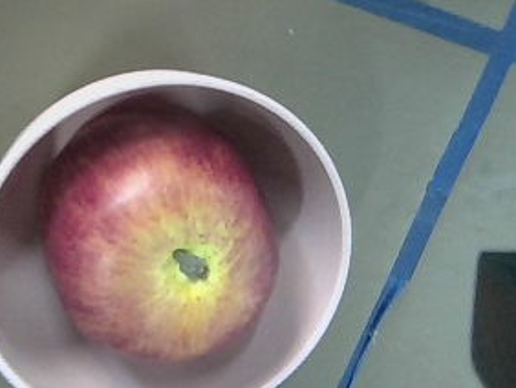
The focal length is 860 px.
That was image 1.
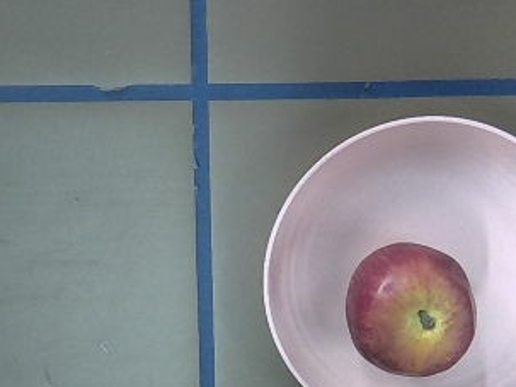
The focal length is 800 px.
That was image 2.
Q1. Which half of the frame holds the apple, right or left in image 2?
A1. Right

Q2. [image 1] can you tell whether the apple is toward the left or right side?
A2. Left

